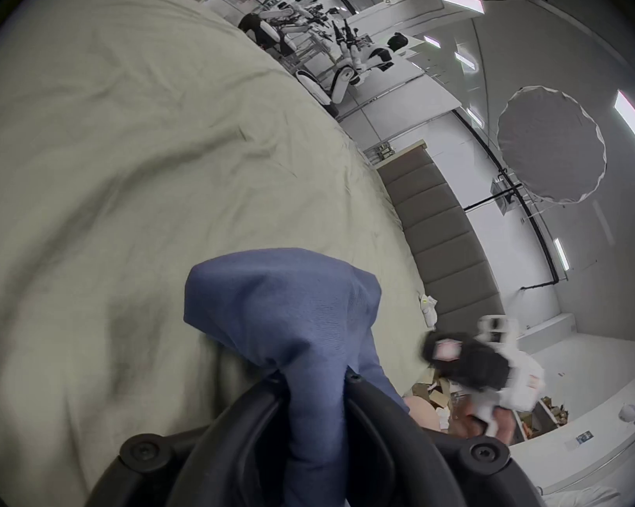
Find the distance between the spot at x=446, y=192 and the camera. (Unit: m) 1.041 m.
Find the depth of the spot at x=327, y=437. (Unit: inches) Depth: 2.4 in.
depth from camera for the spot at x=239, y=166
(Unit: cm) Somewhere near 21.9 cm.
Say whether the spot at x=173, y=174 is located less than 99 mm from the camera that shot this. No.
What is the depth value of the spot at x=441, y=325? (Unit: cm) Somewhere near 89.0 cm.
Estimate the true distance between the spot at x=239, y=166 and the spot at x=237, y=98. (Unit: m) About 0.166 m apart.
